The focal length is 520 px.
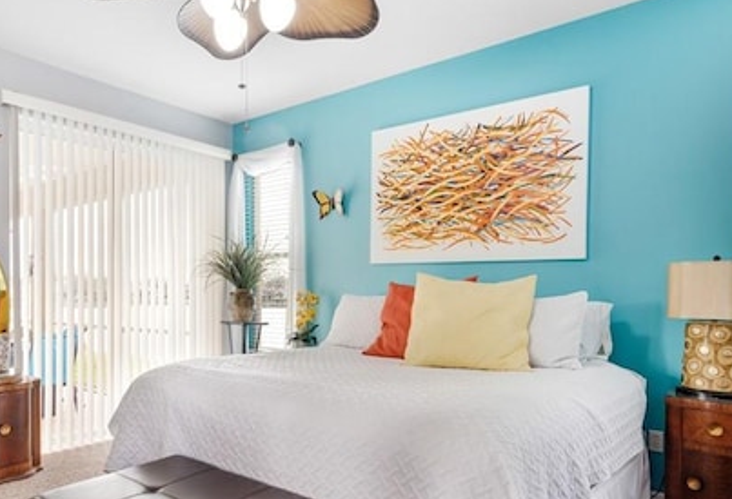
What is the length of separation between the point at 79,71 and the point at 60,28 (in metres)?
0.63

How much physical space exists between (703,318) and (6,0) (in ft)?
12.1

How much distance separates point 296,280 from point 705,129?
2.72 metres

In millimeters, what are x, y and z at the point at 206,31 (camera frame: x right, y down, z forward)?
(-681, -904, 2234)

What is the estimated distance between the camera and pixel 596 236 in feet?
10.0

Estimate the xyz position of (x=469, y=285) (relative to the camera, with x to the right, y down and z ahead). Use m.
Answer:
(0.50, 0.19, 2.68)

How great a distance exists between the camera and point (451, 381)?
2.02 metres

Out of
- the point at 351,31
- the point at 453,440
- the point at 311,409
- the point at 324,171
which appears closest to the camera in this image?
the point at 453,440

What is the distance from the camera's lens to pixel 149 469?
5.59ft

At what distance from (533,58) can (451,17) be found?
1.93ft

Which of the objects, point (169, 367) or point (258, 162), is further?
point (258, 162)

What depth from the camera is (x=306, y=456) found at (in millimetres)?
1604

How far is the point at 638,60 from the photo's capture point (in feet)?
9.93

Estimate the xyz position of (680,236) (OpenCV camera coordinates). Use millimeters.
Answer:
(1558, -45, 2841)

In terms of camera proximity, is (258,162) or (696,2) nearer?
(696,2)

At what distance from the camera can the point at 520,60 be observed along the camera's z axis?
339cm

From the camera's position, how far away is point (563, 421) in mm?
1682

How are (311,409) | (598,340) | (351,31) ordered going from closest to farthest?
(311,409) → (351,31) → (598,340)

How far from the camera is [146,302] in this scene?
3899 mm

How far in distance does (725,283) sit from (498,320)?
2.99 ft

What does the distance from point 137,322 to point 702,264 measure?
351 centimetres

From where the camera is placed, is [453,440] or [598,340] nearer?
[453,440]

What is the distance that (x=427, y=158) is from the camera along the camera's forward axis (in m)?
3.64
